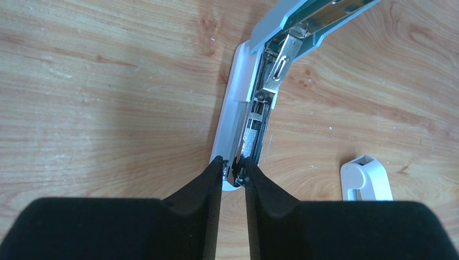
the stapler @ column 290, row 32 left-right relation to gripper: right
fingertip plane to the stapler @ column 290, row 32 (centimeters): 4.5
